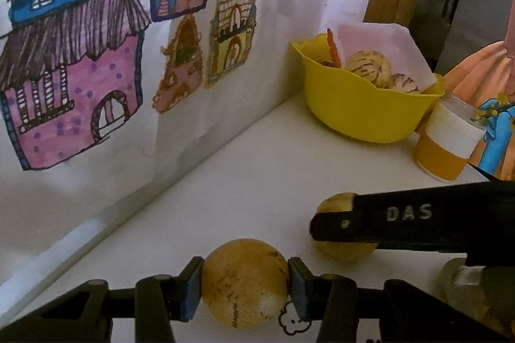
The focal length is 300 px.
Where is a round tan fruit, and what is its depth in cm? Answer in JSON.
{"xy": [246, 273], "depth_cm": 12.5}
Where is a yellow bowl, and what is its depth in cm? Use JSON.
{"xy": [345, 102], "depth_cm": 32.2}
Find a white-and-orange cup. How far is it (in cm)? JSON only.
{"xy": [450, 137], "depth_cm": 31.2}
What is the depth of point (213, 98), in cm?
23.0
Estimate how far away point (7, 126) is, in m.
0.090
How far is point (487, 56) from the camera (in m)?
0.490
